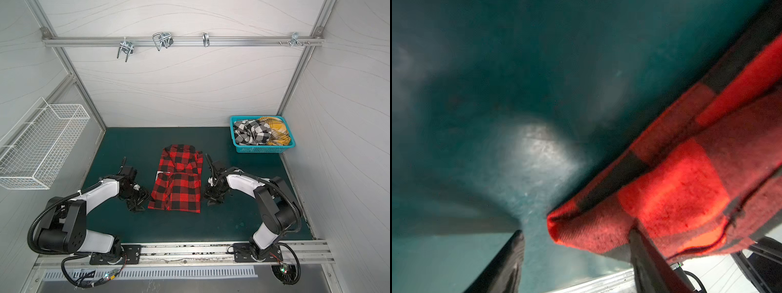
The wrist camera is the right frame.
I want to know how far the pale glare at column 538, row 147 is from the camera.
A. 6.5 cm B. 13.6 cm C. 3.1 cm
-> A
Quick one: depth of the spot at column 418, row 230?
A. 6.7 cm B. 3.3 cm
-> A
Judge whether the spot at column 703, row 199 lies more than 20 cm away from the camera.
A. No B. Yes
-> A
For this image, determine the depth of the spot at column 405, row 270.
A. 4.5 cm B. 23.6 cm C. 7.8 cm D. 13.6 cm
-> C
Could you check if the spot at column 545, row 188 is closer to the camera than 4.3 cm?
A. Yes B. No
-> B
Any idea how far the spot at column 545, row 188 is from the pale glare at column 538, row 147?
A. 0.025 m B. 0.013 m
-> A
